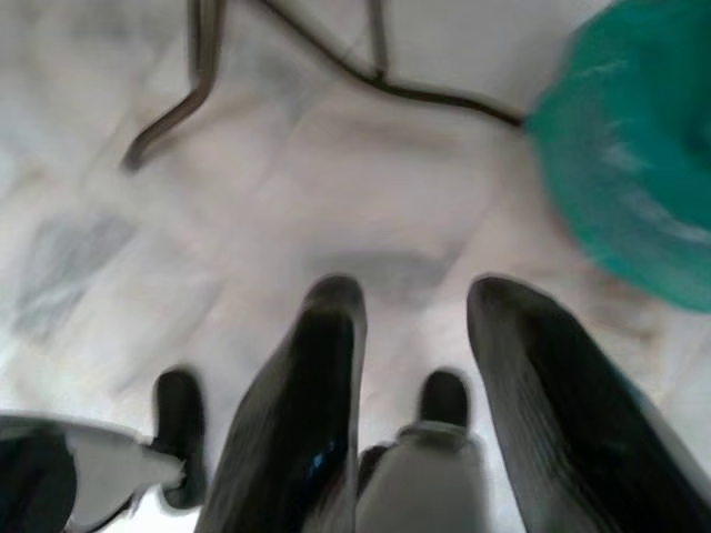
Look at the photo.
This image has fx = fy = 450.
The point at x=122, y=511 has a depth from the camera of 42.0 centimetres.
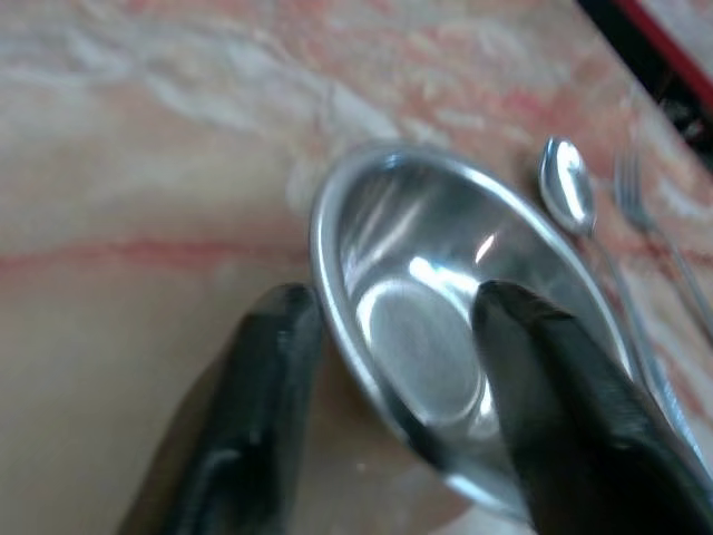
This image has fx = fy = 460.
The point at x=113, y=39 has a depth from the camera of 20.2 centimetres.
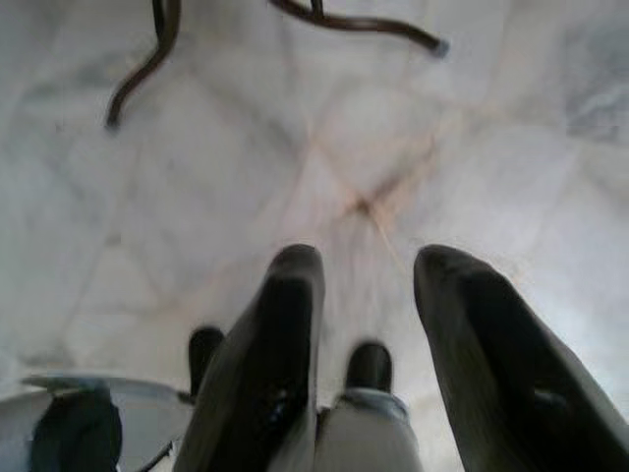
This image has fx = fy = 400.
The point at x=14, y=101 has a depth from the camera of 88.6 centimetres.
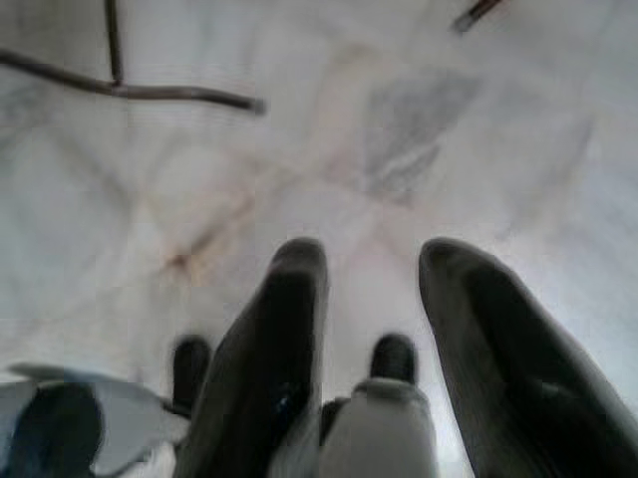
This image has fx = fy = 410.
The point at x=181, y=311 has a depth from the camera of 69.5 centimetres.
